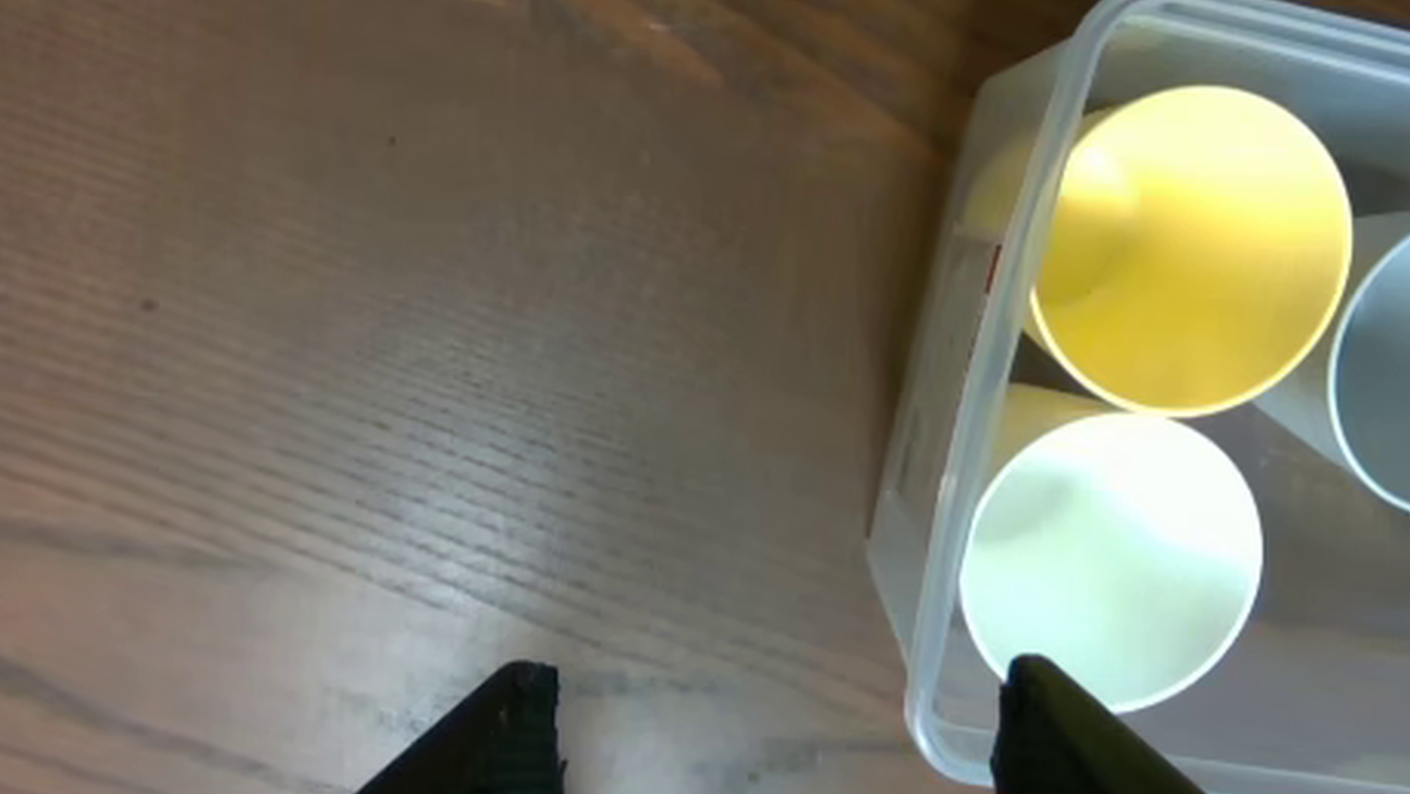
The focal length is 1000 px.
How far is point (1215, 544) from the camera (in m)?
0.25
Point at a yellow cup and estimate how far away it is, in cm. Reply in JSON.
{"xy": [1200, 243], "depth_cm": 27.3}
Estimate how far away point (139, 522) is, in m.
0.30
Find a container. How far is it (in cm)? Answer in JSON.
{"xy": [1383, 721], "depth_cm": 36.1}
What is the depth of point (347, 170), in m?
0.28
